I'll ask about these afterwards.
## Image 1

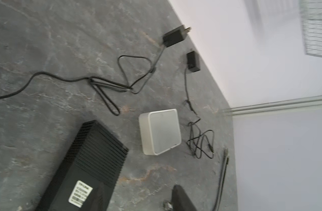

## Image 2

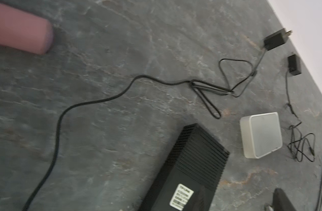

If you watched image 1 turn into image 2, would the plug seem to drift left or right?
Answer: right
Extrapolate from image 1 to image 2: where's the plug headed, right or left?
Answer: right
